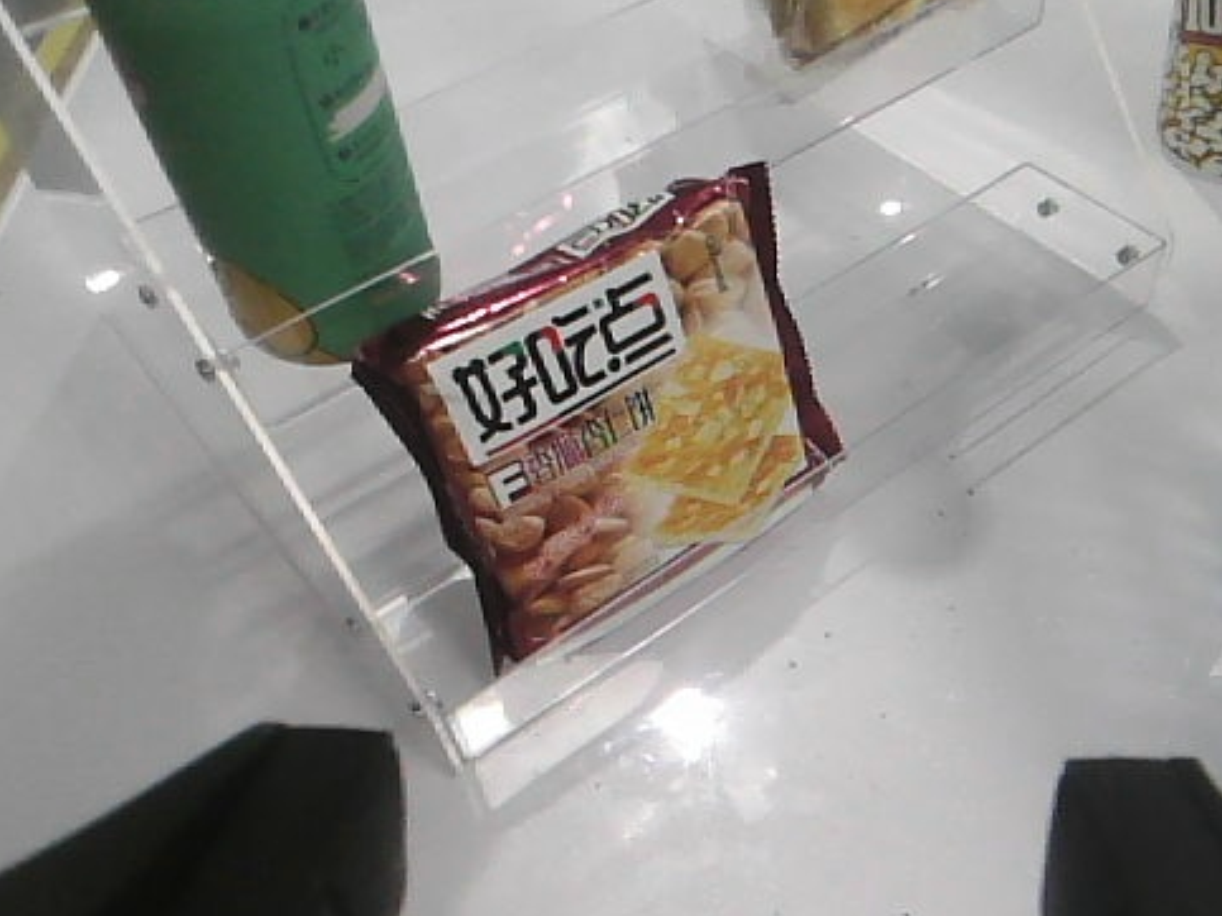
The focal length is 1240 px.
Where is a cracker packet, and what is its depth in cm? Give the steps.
Pixel: (605, 413)
Edges: (547, 248), (704, 560)
Size in pixels = √((704 − 547)² + (560 − 248)²) = 349 px
True size ≈ 11.8 cm
Depth = focal length × true size / size in pixels = 1240 × 11.8 / 349 = 41.9 cm
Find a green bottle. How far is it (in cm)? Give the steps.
Pixel: (256, 89)
Edges: (178, 192), (389, 95)
Size in pixels = √((389 − 178)² + (192 − 95)²) = 232 px
True size ≈ 6.3 cm
Depth = focal length × true size / size in pixels = 1240 × 6.3 / 232 = 33.7 cm
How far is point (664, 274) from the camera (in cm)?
38.0
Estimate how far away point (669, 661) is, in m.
0.43
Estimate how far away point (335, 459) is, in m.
0.50
